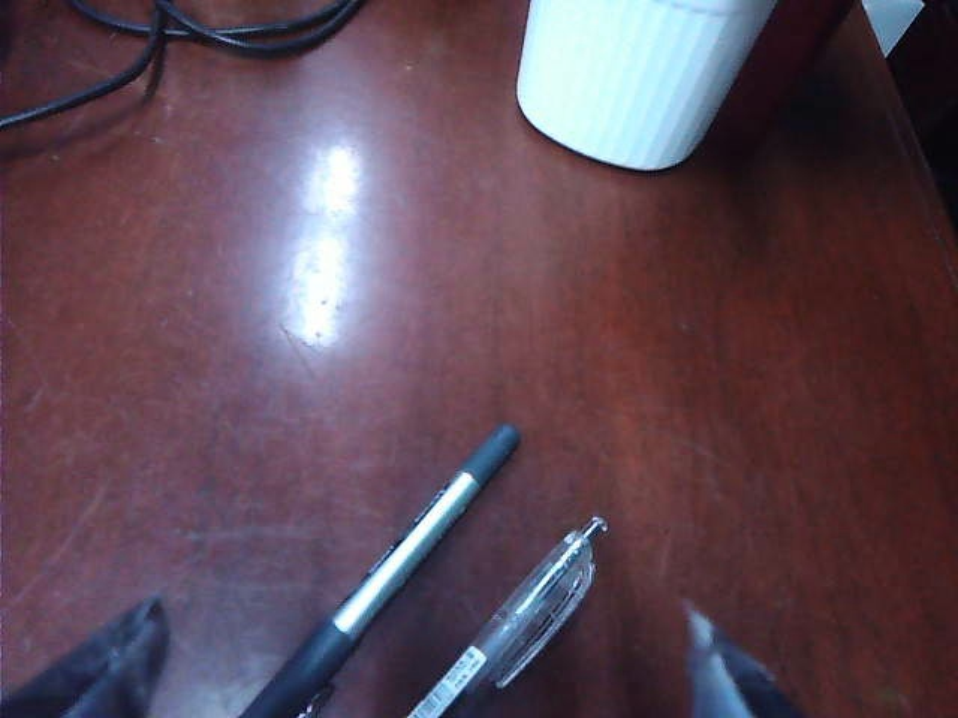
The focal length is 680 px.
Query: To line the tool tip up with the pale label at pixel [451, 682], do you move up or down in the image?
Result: down
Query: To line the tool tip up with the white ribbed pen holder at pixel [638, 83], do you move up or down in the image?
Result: up
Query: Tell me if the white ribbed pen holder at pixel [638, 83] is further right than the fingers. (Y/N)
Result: Y
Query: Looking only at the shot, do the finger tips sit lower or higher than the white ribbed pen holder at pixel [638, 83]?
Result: lower
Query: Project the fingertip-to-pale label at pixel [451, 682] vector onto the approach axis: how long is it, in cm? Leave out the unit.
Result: 5.6
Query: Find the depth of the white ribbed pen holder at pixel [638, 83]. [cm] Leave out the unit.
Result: 25.7
